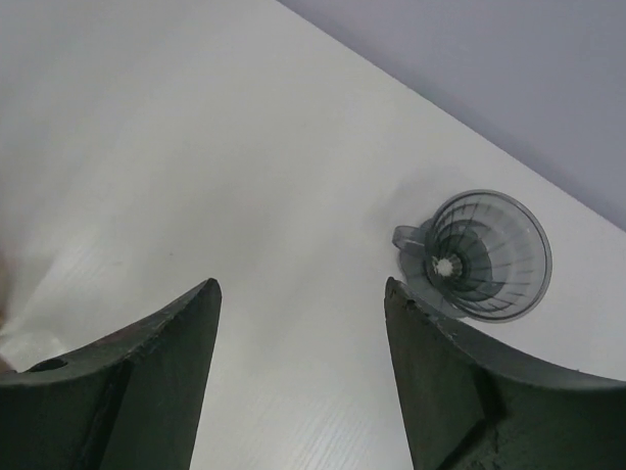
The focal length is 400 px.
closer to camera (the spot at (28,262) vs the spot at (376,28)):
spot at (28,262)
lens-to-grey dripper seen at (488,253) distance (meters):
0.360
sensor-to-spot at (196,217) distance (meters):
0.371
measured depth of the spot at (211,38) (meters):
0.413
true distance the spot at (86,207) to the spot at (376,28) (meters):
0.330
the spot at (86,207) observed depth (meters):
0.361
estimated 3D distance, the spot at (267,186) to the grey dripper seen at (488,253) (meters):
0.214
